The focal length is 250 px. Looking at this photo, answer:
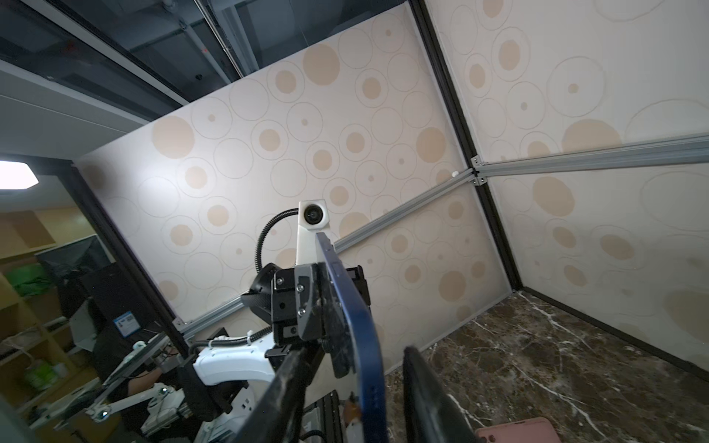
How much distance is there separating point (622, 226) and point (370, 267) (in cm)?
59.6

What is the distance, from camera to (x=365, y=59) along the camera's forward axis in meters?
0.741

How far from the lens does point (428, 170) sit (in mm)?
810

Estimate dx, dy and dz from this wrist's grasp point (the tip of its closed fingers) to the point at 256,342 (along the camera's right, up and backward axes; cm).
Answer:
(-15.0, -12.5, -28.5)

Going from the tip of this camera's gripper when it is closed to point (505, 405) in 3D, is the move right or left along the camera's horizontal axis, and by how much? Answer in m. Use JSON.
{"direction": "right", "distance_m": 0.344}

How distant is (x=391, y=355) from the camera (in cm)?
85.8

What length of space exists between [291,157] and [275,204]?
137 mm

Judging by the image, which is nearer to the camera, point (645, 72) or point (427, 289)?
point (645, 72)

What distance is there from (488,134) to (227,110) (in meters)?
0.747

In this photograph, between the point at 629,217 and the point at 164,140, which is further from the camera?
the point at 164,140

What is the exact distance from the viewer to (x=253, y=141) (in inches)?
27.74

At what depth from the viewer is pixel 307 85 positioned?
2.352ft

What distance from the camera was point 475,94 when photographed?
0.706m

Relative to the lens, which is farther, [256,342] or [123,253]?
[123,253]

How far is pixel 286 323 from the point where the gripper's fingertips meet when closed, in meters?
0.176

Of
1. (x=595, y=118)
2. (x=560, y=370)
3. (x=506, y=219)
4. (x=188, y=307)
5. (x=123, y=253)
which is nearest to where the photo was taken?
(x=595, y=118)

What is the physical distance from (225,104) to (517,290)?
109.7cm

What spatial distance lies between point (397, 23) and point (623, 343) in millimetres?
971

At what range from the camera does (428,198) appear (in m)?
0.800

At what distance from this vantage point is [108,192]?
2.155 feet

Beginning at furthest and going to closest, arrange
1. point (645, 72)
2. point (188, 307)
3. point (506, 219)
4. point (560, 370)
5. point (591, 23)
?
1. point (506, 219)
2. point (188, 307)
3. point (560, 370)
4. point (591, 23)
5. point (645, 72)

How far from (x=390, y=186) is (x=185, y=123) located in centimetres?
60.3

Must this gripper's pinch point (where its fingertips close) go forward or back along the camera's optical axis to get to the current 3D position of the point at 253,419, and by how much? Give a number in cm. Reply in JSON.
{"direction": "back", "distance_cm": 3.2}

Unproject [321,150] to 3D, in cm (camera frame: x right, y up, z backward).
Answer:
(-9.9, 19.4, -74.1)

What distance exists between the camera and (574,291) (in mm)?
690

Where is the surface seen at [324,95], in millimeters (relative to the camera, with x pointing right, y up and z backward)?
(-90, 343, -728)

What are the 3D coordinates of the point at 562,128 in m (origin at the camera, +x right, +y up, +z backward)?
(0.443, 0.183, -0.528)
